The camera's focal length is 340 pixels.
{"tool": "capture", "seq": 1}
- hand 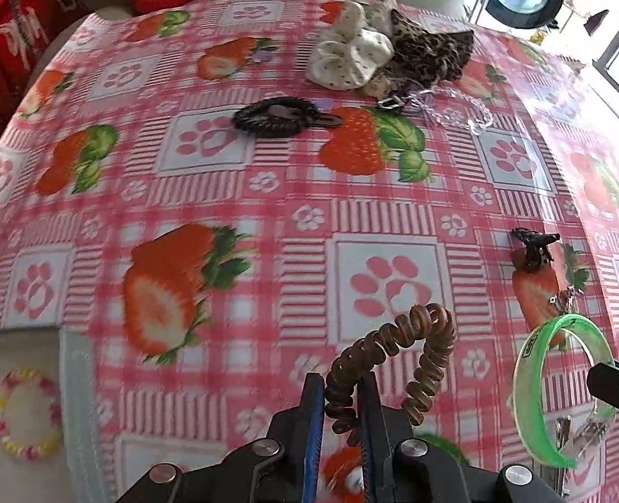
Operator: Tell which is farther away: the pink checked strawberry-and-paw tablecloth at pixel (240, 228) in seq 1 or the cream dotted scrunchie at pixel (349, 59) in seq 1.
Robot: The cream dotted scrunchie.
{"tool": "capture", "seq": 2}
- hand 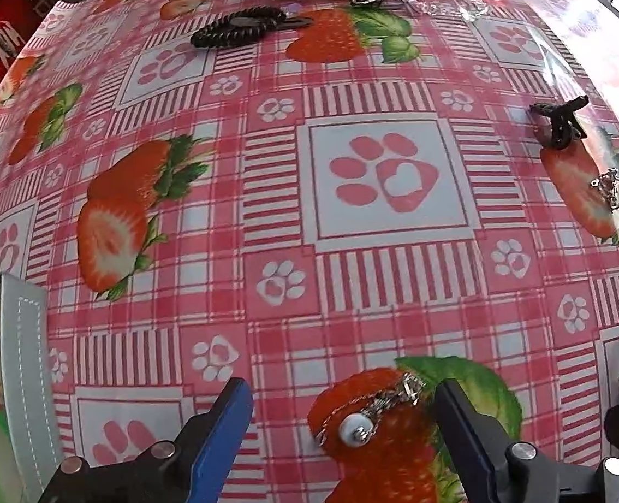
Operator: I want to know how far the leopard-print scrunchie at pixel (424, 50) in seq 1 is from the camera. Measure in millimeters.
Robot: Around 261 millimetres.
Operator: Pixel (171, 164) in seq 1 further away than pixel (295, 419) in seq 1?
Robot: Yep.
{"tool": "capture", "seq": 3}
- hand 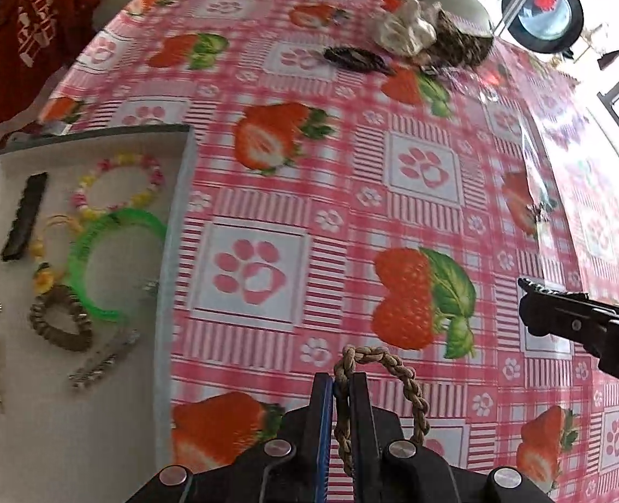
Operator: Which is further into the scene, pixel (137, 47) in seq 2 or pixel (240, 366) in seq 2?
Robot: Pixel (137, 47) in seq 2.
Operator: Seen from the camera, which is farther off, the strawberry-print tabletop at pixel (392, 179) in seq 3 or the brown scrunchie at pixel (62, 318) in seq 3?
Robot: The strawberry-print tabletop.
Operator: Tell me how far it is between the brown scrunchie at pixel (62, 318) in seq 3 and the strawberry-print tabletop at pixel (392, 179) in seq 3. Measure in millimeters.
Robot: Around 274 millimetres.
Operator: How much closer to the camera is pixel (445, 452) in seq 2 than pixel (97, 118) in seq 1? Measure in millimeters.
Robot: 161 millimetres.
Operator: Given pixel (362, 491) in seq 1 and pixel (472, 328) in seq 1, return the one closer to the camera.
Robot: Pixel (362, 491) in seq 1.
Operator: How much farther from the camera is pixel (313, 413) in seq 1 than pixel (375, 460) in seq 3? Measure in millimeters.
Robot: 21 millimetres.
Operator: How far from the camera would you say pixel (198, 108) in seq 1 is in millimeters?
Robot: Around 262 millimetres.
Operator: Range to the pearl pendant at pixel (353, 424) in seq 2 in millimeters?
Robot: Around 107 millimetres.
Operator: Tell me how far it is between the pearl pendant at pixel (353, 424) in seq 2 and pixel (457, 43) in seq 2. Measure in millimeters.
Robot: Around 234 millimetres.
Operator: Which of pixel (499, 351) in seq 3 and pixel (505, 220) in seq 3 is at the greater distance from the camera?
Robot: Pixel (505, 220) in seq 3.
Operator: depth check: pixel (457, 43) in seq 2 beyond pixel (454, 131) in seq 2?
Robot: Yep.
